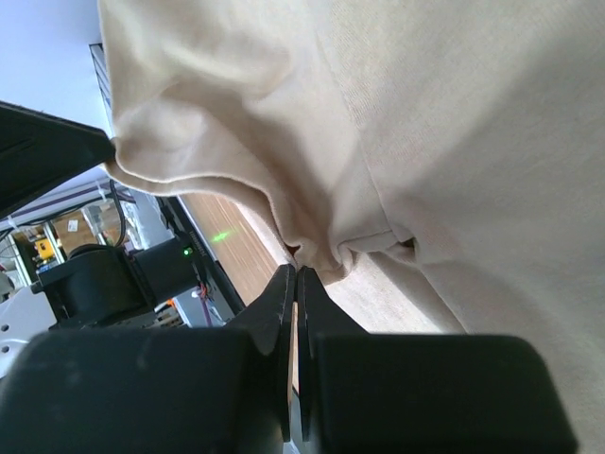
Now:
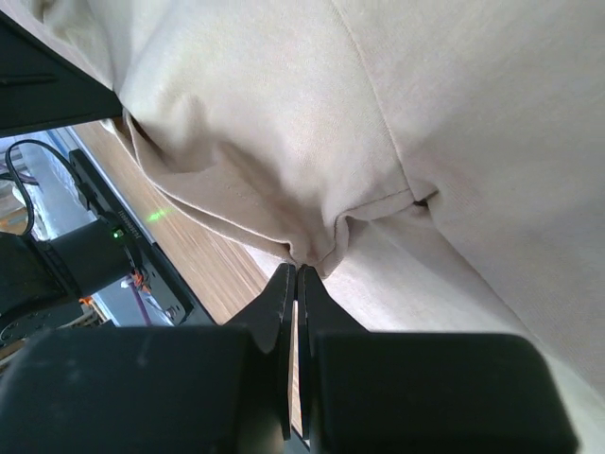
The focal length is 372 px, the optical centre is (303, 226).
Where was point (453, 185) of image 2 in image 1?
[431, 230]
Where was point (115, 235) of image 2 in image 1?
[186, 252]
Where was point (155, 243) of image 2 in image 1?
[217, 261]
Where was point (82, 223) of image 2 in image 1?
[164, 239]
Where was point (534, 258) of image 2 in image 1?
[502, 301]
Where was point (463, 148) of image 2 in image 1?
[436, 199]
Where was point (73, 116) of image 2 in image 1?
moved
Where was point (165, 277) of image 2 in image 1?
[227, 290]
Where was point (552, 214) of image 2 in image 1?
[510, 262]
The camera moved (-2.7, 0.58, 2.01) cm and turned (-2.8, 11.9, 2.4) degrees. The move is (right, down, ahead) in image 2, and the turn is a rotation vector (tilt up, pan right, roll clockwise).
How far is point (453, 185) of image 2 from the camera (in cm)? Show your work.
In image 1: (431, 230)
Lens distortion: small
Corrected for the turn = (431, 230) rotated by (2.8, -11.9, -2.4) degrees = (349, 208)
Parallax in x = 349 - 453 = -104 px
Pixels from centre = 349 - 303 = 46 px
Depth = (focal length · move right - pixels from centre · move ahead) / parallax = (372 · (-2.7) - 46 · 2.01) / (-104) = (-1004.4 - 92.46) / (-104) = -1096.86 / (-104) = 10.5 cm
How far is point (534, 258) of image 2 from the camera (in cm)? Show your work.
In image 1: (502, 301)
Lens distortion: small
Corrected for the turn = (502, 301) rotated by (2.8, -11.9, -2.4) degrees = (413, 271)
Parallax in x = 413 - 534 = -121 px
Pixels from centre = 413 - 303 = 110 px
Depth = (focal length · move right - pixels from centre · move ahead) / parallax = (372 · (-2.7) - 110 · 2.01) / (-121) = (-1004.4 - 221.1) / (-121) = -1225.5 / (-121) = 10.1 cm
